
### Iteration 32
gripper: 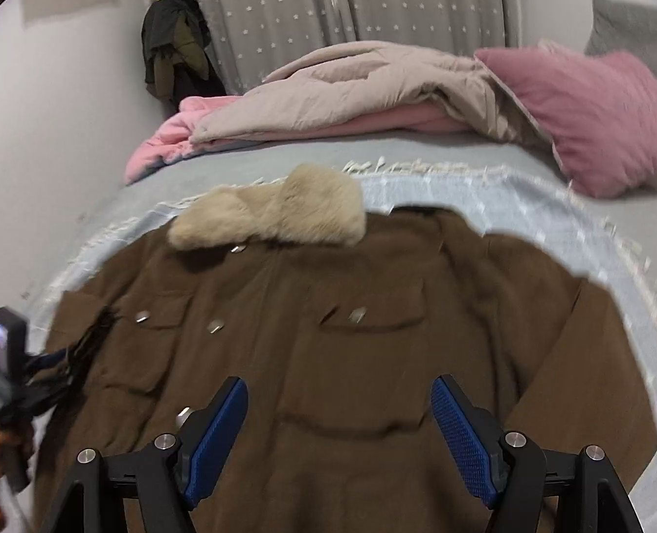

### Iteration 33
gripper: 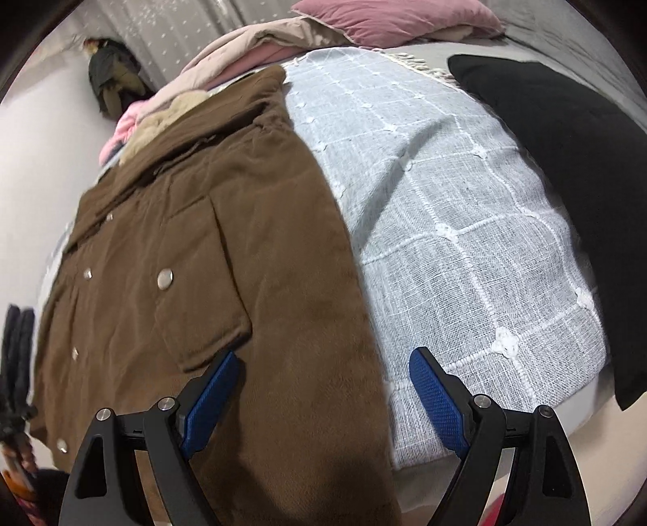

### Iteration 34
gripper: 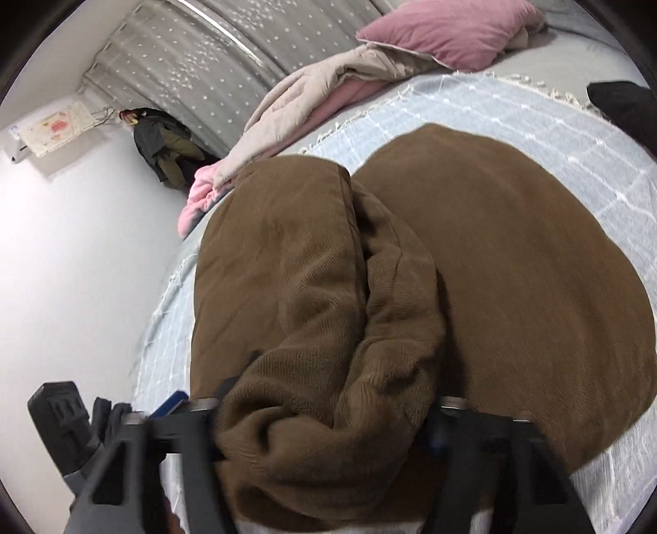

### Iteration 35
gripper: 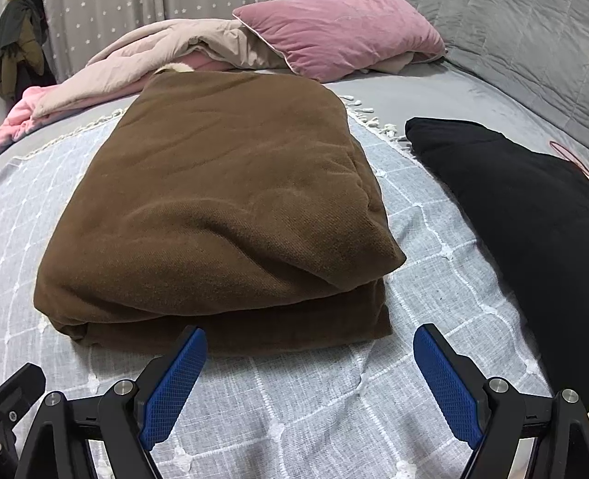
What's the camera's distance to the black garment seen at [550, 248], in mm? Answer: 156 mm
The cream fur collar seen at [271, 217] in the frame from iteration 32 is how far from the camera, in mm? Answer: 336 mm
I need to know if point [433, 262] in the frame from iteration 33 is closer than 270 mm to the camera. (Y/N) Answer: Y
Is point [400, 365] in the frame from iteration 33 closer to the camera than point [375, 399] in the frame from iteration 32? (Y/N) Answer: Y
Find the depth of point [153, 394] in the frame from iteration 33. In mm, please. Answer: 119 mm
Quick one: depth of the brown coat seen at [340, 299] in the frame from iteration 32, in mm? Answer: 279 mm
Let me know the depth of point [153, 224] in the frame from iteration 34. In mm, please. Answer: 1434 mm
